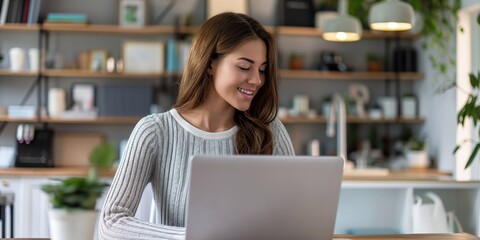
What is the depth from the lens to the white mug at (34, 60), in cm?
594.5
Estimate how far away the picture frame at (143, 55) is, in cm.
608.6
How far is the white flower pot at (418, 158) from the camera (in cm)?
611.3
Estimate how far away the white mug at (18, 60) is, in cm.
589.5
